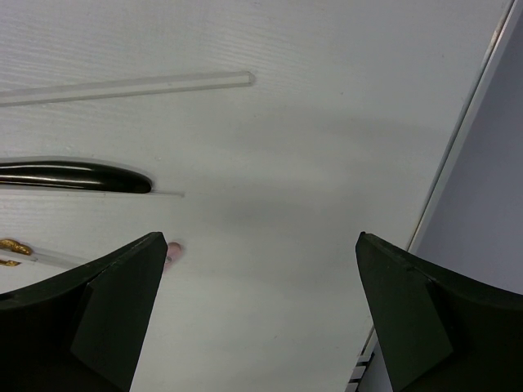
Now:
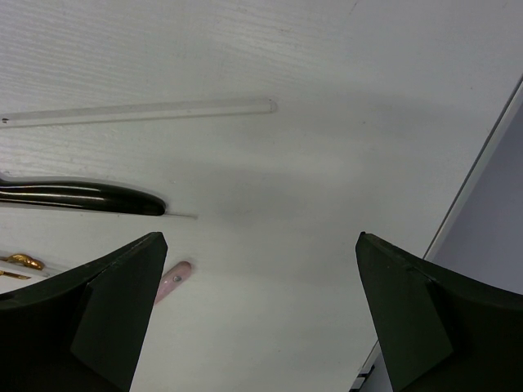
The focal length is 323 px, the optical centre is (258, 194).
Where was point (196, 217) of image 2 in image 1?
[183, 195]
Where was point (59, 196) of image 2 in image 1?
[46, 177]
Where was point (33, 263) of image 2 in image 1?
[21, 248]
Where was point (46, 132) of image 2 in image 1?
[30, 111]
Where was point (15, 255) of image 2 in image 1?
[2, 240]
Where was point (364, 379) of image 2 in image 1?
[364, 367]
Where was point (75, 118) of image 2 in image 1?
[58, 95]
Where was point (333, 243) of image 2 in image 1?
[322, 219]
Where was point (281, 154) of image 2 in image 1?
[263, 128]
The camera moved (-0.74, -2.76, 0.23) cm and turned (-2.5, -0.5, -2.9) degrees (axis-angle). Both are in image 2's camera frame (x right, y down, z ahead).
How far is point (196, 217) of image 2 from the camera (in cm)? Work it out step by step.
Match in image 1: (183, 195)
Lens distortion: small
Without the rotation = (183, 195) rotated by (2.5, 0.5, 2.9) degrees = (186, 177)
Shift in y = 177 - 217 = -40 px
Pixels from centre = 177 - 194 = -17 px
Depth = (focal length * move down - pixels from centre * move ahead) / shift = (323 * (-2.76) - (-17) * 0.23) / (-40) = (-891.48 - (-3.91)) / (-40) = -887.57 / (-40) = 22.2 cm
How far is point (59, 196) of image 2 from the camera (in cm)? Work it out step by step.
Match in image 1: (46, 177)
Lens distortion: small
Without the rotation = (46, 177) rotated by (2.5, 0.5, 2.9) degrees = (51, 152)
Shift in y = 152 - 196 = -44 px
Pixels from centre = 152 - 194 = -42 px
Depth = (focal length * move down - pixels from centre * move ahead) / shift = (323 * (-2.76) - (-42) * 0.23) / (-44) = (-891.48 - (-9.66)) / (-44) = -881.82 / (-44) = 20.0 cm
